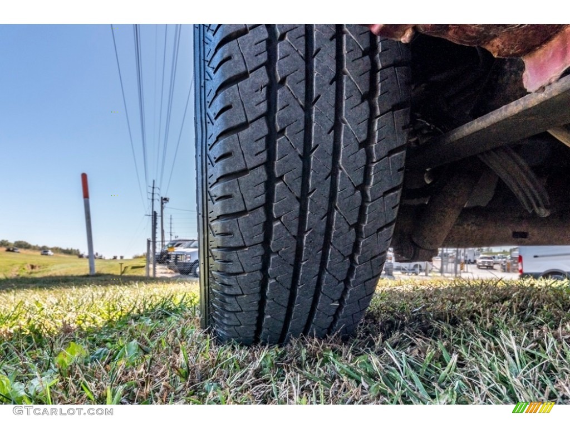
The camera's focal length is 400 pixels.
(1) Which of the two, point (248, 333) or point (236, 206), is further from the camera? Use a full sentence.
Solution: Of point (248, 333) and point (236, 206), the camera is farther from point (248, 333).
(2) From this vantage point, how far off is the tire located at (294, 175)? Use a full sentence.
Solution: The tire located at (294, 175) lies at roughly 18 inches from the camera.
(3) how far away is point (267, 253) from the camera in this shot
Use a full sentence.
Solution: The depth of point (267, 253) is 20 inches.
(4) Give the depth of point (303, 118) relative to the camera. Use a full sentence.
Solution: The z-distance from the camera to point (303, 118) is 18 inches.
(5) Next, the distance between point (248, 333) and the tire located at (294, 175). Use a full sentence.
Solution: As the crow flies, point (248, 333) to the tire located at (294, 175) is 10 inches.
